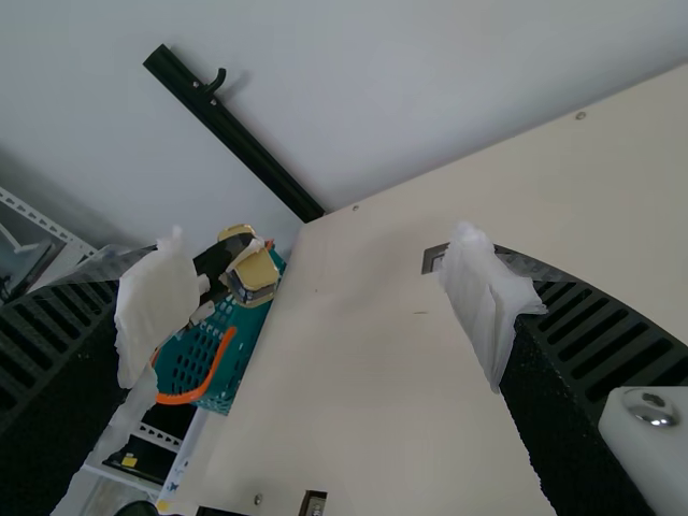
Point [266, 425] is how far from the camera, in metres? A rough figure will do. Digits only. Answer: 0.66
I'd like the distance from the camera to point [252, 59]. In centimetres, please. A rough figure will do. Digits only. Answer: 77
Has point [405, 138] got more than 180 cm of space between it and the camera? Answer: no
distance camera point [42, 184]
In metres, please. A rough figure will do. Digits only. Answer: 1.22
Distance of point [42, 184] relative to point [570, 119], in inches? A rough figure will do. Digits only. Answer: 54
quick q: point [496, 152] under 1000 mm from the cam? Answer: yes
